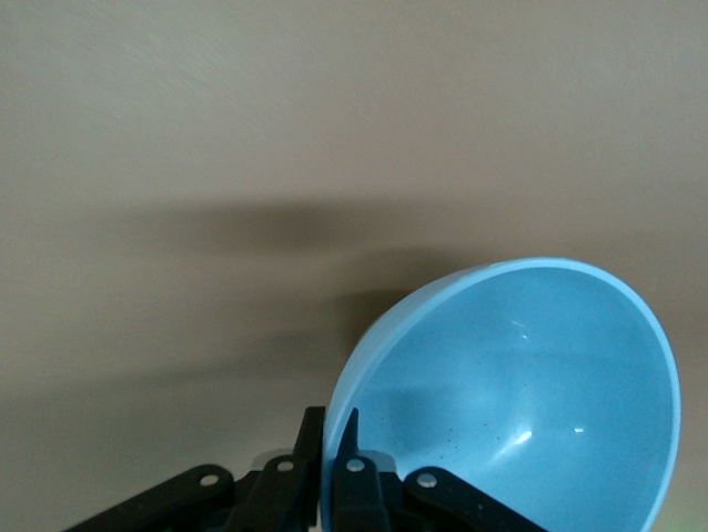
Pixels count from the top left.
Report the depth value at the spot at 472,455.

Around 0.192 metres.

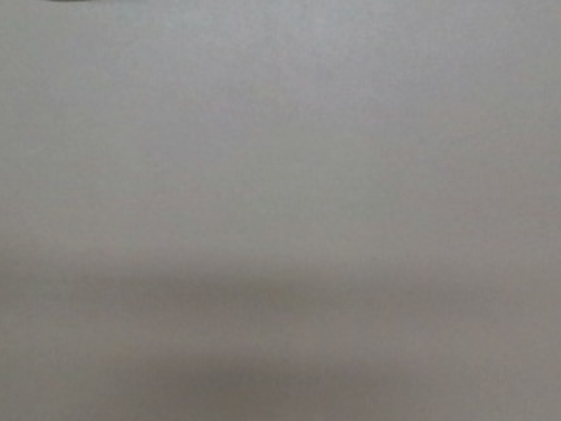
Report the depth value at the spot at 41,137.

Around 0.541 metres.

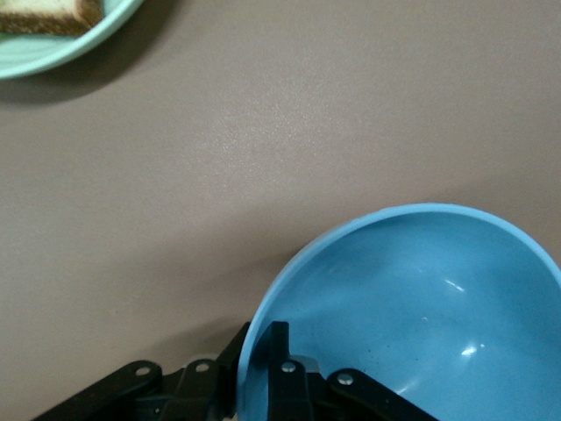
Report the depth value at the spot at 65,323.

Around 0.181 metres.

